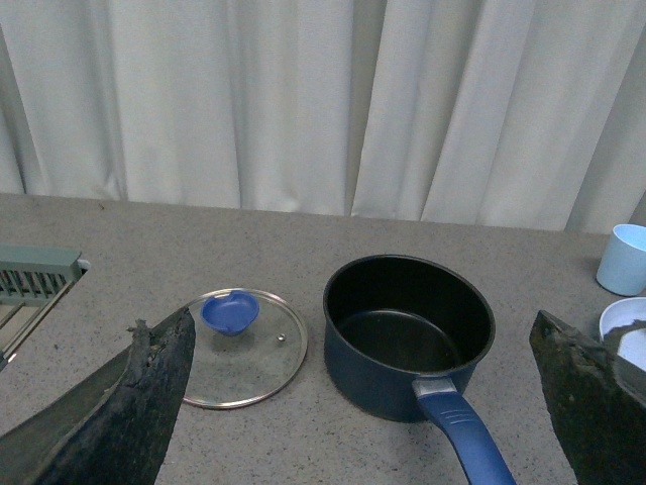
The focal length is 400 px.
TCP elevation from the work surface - 0.279 m
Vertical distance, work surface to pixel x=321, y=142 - 0.135 m
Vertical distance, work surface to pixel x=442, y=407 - 0.085 m
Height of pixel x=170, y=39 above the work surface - 0.270 m
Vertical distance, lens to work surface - 0.351 m
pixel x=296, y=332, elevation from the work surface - 0.000 m
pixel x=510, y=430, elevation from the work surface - 0.000 m
